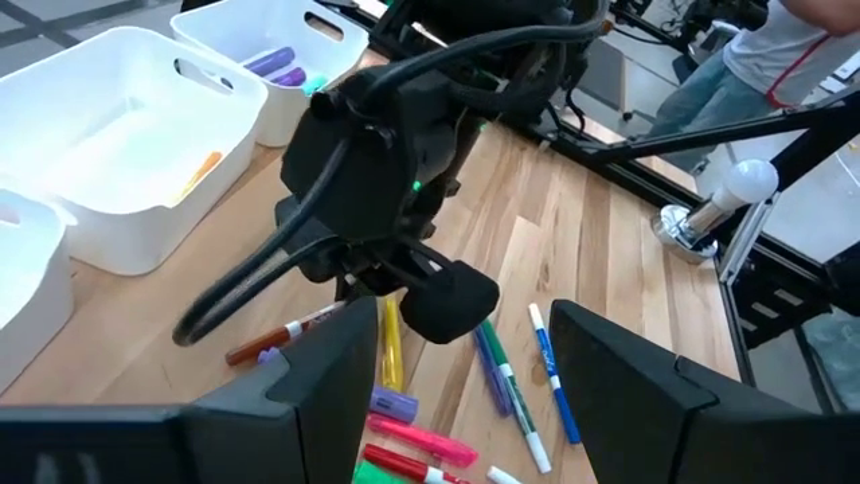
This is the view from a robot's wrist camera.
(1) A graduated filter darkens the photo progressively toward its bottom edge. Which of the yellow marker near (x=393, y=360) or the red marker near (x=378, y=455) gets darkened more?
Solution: the red marker
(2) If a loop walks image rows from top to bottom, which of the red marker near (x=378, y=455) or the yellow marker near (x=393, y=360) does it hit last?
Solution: the red marker
